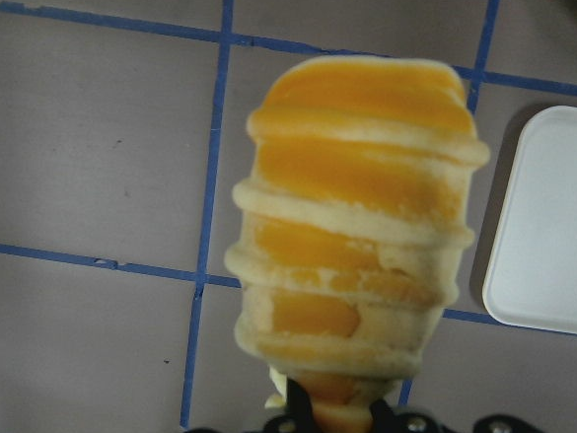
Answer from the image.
Input: Estimate the distance from the camera to the point at column 532, row 320.
Output: roughly 0.476 meters
Input: Depth check: is the point at column 334, row 32 in front of the point at column 246, row 215 from the camera's point of view? (Y/N)
Output: N
Input: Range to the point at column 34, row 167?
Output: roughly 0.453 meters
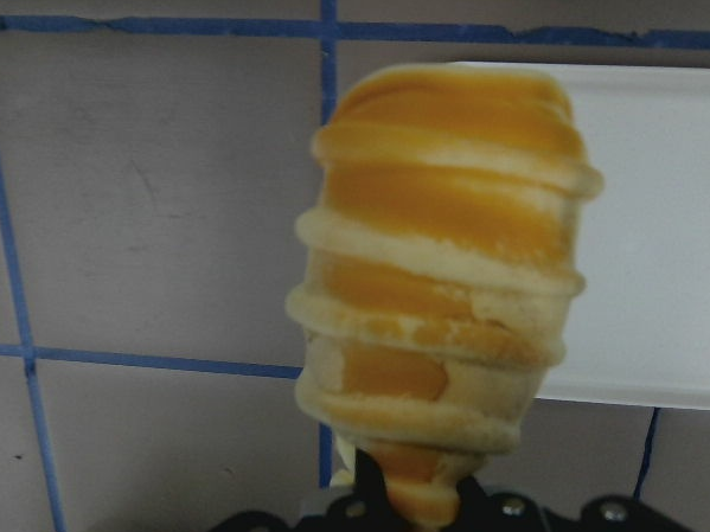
Input: Estimate the distance from the camera to the point at column 402, row 386.
Output: roughly 0.114 meters
Input: Depth check: is the point at column 178, row 438 in front of the point at column 372, row 128 from the camera's point of view? (Y/N)
Output: N
Input: Range to the point at column 666, row 193?
Output: roughly 0.342 meters
